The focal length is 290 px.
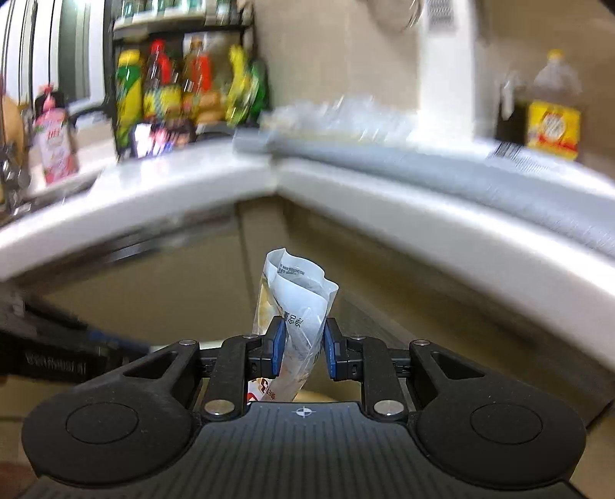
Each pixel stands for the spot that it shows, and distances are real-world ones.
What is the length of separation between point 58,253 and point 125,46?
2.306 feet

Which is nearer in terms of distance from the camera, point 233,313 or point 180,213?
point 180,213

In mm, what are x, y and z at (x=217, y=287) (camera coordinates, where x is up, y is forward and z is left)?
(-41, 371, 117)

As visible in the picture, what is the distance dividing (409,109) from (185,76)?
1.859ft

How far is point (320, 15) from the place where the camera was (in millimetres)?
452

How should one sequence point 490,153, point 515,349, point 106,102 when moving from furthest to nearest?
point 106,102, point 490,153, point 515,349

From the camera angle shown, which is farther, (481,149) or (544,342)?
(481,149)

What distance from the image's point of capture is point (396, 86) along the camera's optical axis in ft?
1.775

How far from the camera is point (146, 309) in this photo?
0.320 meters

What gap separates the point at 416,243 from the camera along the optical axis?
7.38 inches

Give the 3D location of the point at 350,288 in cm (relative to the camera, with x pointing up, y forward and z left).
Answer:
(-3.4, 31.1, -5.0)

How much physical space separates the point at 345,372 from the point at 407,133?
0.336 meters

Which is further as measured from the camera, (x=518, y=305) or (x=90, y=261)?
(x=90, y=261)

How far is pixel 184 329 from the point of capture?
1.194ft

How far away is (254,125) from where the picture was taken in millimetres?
709

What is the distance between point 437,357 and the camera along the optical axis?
0.081 metres

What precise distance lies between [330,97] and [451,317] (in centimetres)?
51.2

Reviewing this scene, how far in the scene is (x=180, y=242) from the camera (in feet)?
1.038

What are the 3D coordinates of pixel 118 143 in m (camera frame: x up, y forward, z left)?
(0.270, 0.537, 0.443)

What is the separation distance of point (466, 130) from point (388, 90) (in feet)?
0.639

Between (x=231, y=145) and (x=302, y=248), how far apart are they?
290 mm

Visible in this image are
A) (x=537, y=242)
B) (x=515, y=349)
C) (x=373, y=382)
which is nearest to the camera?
(x=373, y=382)

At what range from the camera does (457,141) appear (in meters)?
0.430
